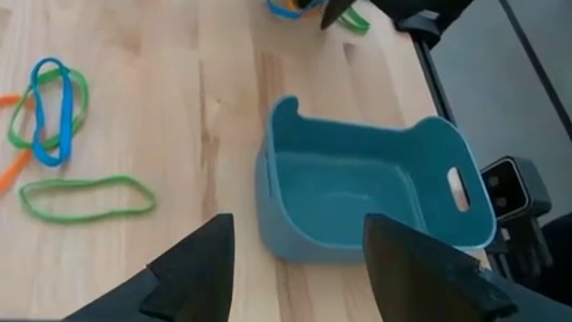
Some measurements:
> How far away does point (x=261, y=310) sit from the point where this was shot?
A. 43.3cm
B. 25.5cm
B
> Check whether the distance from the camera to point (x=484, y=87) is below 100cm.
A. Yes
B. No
B
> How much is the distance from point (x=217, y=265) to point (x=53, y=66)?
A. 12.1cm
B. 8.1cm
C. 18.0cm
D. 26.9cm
D
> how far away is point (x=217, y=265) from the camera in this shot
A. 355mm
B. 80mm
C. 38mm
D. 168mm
B
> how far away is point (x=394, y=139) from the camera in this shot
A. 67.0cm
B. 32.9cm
B
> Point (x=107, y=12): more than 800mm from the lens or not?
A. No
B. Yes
A
